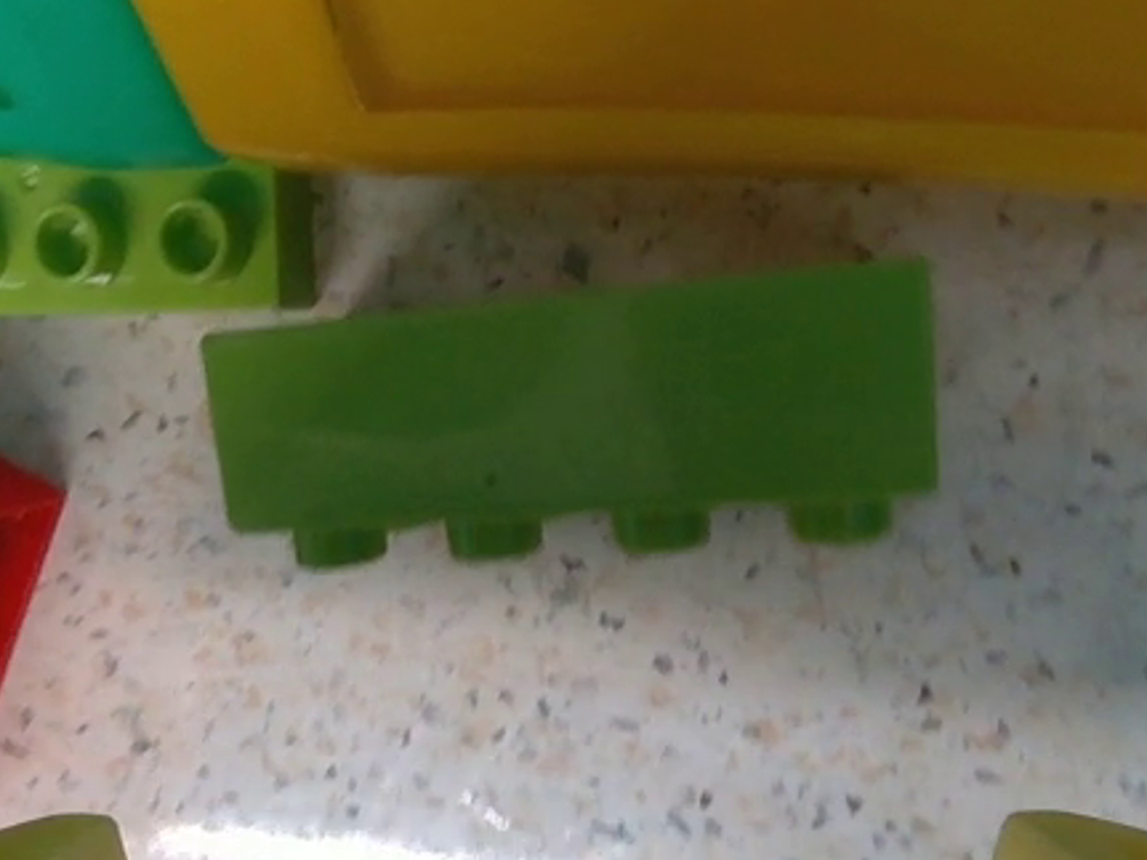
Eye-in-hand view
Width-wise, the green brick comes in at 19 mm.
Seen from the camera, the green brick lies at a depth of 89 mm.
